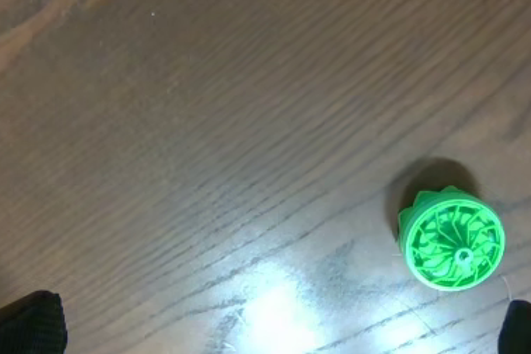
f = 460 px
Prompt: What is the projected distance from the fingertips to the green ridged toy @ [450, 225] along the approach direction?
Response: Approx. 0.124 m.

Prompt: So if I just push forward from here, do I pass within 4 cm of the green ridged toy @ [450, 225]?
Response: No

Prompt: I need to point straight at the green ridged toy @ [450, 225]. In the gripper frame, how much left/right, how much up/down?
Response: Right: 0.087 m; down: 0.051 m.

